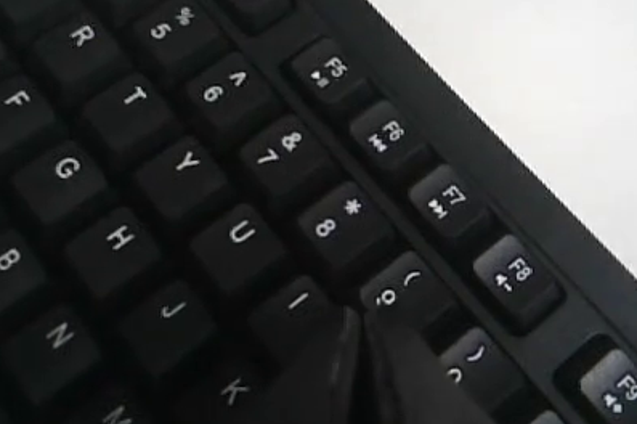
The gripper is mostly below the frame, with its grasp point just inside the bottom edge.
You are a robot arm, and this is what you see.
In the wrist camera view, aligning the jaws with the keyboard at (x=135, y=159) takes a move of 0.045 m left and 0.021 m up.
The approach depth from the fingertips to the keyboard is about 0.055 m.
